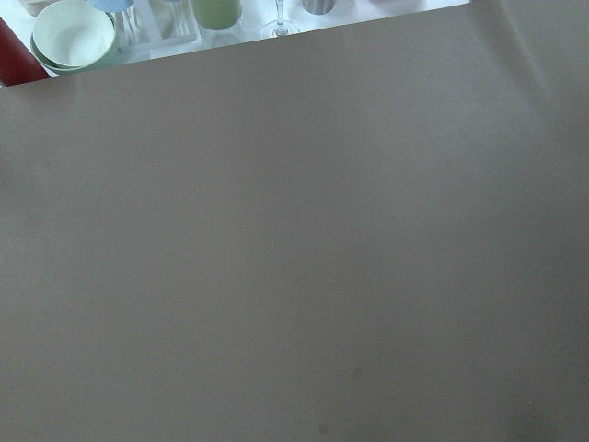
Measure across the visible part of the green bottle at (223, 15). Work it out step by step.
Real span ≈ 6.5 cm
Edges: (195, 15), (240, 15)
Apparent span = 240 − 195 = 45 px
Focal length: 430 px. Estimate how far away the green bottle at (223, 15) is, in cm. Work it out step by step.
Depth = focal length × real span ÷ apparent span = 430 × 6.5 ÷ 45 = 62.1 cm
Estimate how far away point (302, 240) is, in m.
0.51
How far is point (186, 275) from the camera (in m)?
0.50
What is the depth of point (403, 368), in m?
0.47
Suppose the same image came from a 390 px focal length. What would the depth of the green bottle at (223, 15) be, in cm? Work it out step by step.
Depth = focal length × real span ÷ apparent span = 390 × 6.5 ÷ 45 = 56.3 cm
